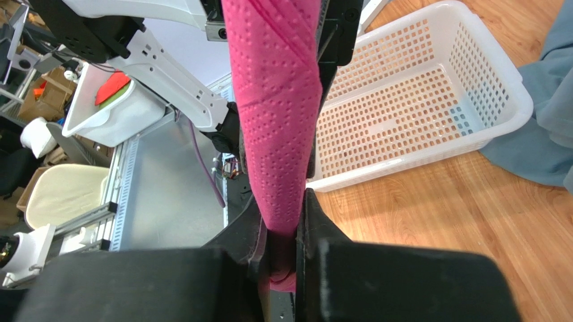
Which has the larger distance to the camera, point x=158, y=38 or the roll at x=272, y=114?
Point x=158, y=38.
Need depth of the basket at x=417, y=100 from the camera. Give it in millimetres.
About 518 millimetres.
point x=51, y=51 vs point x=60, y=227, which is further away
Point x=60, y=227.
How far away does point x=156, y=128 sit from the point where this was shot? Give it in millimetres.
About 928 millimetres.
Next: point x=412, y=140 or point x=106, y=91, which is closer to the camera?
Point x=412, y=140.
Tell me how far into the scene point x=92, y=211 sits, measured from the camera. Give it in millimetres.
About 842 millimetres.
